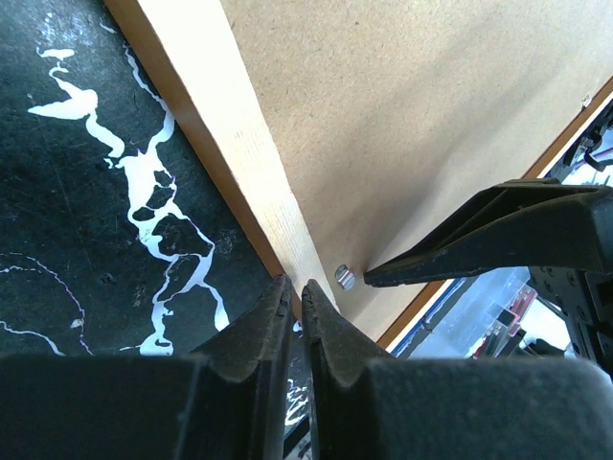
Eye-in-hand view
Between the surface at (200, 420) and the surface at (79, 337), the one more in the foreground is the surface at (200, 420).
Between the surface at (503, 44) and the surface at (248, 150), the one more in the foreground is the surface at (248, 150).
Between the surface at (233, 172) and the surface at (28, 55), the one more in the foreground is the surface at (28, 55).
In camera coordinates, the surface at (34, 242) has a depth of 10 cm.
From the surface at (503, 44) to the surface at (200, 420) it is 22 cm.
